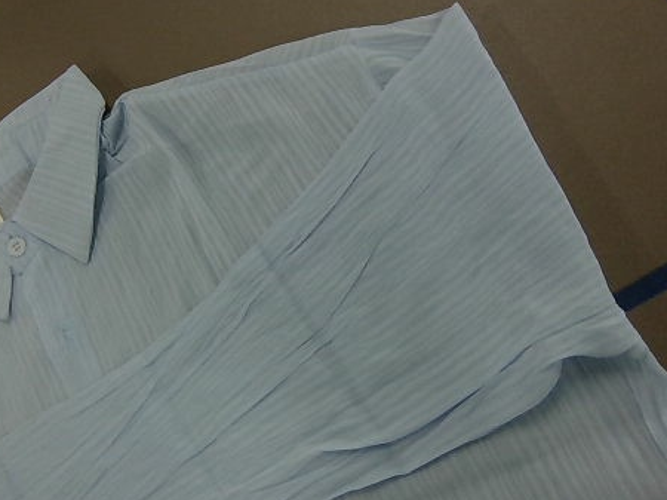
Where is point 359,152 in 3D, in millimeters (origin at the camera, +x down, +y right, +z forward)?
(-53, 14, 369)

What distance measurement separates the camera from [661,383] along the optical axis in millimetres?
313

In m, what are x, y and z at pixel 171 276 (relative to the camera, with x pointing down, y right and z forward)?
(0.016, -0.095, 0.396)

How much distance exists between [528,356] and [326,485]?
12.1cm

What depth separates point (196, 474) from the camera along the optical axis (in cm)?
37.5

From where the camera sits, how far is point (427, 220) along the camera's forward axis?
0.351 m

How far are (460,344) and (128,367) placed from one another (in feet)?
0.626

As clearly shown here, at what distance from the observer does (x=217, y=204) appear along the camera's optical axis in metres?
0.392

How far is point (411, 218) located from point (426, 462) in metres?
0.119

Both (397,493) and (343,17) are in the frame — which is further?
(343,17)

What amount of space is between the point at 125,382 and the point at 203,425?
0.185 feet

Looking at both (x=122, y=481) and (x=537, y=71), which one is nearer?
(x=537, y=71)

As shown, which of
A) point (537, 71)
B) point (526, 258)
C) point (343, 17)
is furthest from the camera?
point (343, 17)

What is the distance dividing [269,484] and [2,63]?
32.8cm

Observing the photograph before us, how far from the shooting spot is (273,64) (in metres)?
0.391

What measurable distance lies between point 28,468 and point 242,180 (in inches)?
8.52

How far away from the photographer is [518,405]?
0.322 m

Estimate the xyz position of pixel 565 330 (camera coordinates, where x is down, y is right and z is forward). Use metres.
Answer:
(0.035, 0.101, 0.310)

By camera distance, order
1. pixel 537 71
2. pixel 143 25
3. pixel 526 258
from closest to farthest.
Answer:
pixel 526 258 → pixel 537 71 → pixel 143 25

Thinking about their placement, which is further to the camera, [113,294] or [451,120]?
[113,294]

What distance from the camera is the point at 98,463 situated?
1.292 feet

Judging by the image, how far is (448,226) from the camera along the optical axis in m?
0.347

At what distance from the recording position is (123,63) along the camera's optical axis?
1.389ft
